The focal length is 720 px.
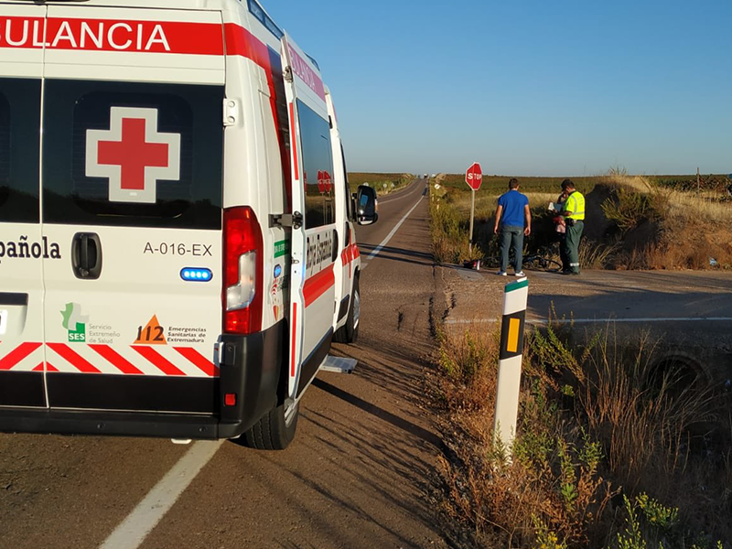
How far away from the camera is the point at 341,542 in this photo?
11.8ft

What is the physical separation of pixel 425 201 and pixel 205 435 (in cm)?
5975

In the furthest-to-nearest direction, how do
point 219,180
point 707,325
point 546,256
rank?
point 546,256
point 707,325
point 219,180

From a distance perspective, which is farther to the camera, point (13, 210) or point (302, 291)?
point (302, 291)

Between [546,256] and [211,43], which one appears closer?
[211,43]

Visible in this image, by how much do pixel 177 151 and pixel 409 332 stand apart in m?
5.30

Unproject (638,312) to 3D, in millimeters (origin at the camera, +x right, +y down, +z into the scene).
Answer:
(3619, 505, 9310)

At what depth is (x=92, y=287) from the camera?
12.2ft

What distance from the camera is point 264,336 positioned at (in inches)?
150

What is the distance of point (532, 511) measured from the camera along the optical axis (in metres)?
3.64

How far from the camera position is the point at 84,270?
3.70m

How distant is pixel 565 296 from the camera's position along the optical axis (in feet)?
35.7

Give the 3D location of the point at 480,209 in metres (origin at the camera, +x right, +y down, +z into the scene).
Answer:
(6.09, -3.46, 37.64)

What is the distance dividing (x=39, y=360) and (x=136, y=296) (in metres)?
0.62

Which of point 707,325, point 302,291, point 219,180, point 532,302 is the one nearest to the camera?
point 219,180

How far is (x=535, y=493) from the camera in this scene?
380 cm

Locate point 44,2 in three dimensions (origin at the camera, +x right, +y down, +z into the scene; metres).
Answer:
(-1.58, -1.34, 3.65)

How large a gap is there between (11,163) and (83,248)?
558mm

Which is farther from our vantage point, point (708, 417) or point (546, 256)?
point (546, 256)

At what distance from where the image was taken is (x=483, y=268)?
1492cm

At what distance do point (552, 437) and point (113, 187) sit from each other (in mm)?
3054

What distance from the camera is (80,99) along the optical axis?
12.0 feet

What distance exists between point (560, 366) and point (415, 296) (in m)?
4.30
